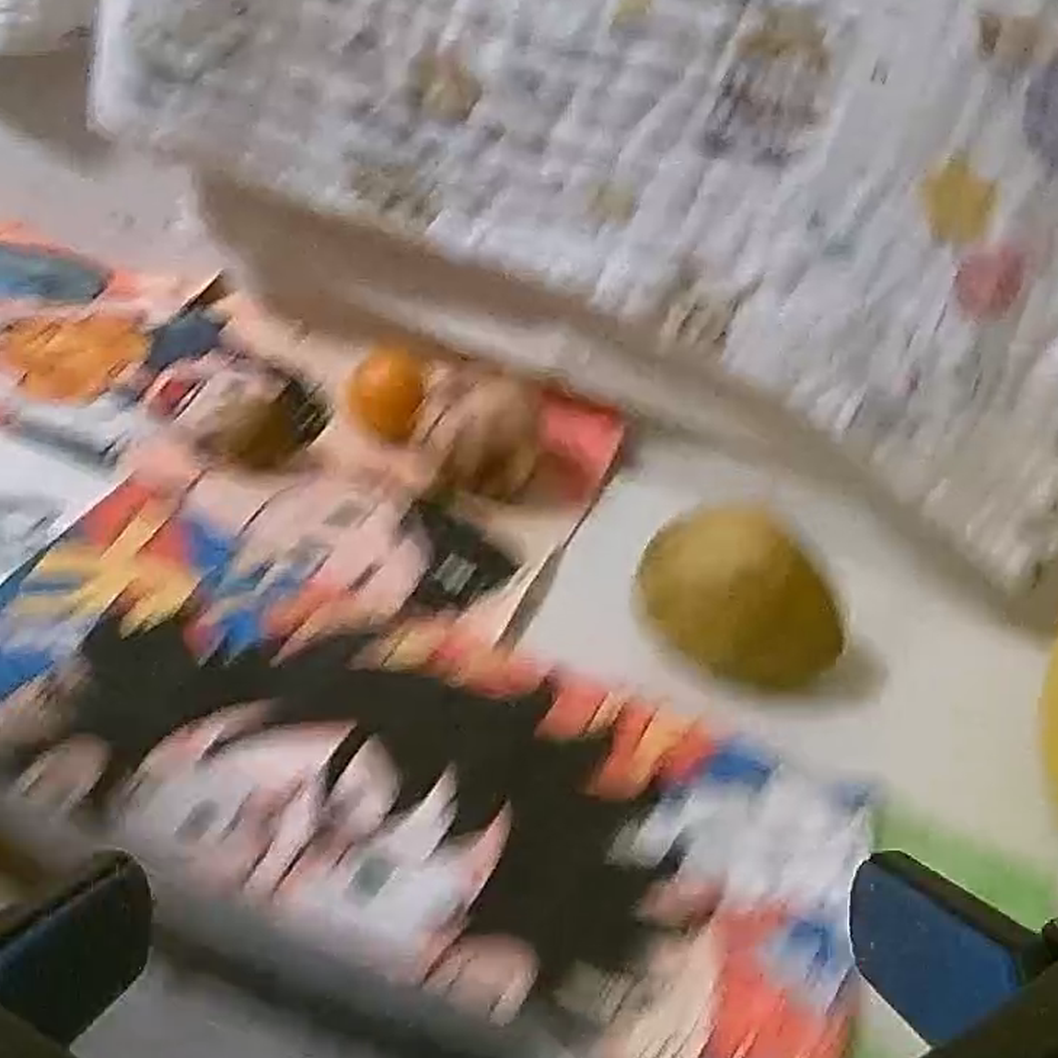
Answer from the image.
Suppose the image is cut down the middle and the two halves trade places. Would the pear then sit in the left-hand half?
yes

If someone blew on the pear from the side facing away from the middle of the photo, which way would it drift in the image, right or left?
left

